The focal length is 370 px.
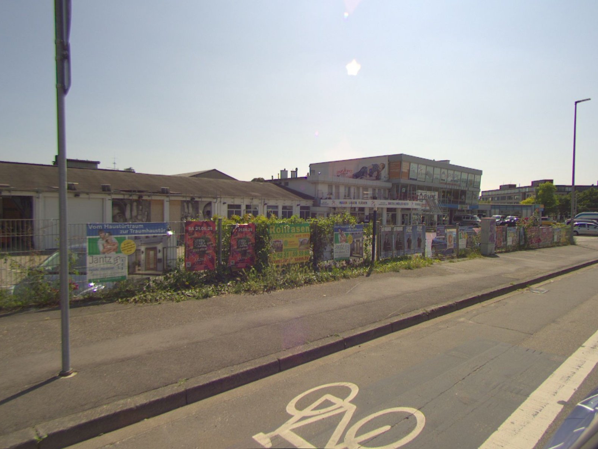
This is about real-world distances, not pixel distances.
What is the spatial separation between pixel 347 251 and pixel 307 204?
36.7 metres

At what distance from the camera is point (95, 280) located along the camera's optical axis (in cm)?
534

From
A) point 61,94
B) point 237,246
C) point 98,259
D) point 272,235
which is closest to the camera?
point 61,94

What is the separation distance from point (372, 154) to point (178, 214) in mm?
39685

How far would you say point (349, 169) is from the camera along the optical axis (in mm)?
62763

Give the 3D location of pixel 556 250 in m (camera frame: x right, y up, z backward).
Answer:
(12.20, -1.17, -17.84)

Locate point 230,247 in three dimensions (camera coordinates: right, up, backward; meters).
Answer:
(-1.30, -0.41, -6.97)

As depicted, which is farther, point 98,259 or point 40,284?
point 98,259

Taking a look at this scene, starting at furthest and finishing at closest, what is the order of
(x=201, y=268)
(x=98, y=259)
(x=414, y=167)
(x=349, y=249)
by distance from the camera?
(x=414, y=167)
(x=349, y=249)
(x=201, y=268)
(x=98, y=259)

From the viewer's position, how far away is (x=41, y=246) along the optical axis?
16.1 feet

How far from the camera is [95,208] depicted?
23.1 metres

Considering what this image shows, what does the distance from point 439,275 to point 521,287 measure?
176 centimetres

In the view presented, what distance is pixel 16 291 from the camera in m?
4.80

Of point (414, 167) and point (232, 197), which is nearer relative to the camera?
point (232, 197)

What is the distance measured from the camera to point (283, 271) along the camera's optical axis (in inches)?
292

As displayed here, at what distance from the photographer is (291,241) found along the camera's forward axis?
7941 mm

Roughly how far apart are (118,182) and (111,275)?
31574 mm

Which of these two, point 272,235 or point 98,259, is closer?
point 98,259

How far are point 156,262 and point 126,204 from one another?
2033 cm

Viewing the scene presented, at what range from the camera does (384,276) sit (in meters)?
8.42

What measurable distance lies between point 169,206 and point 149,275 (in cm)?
2147

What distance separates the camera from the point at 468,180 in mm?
71908

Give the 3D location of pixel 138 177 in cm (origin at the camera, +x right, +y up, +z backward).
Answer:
(-1640, 467, -3754)
